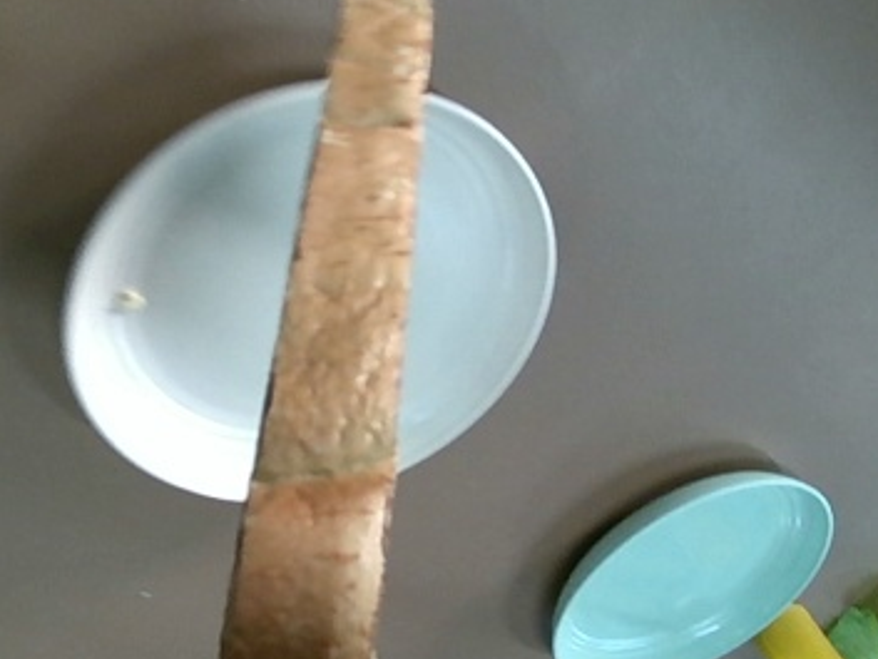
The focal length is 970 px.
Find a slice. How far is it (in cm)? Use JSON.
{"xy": [334, 396], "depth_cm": 12.6}
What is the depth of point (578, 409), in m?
0.51
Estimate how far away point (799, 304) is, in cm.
51.1
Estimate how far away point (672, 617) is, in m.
0.67
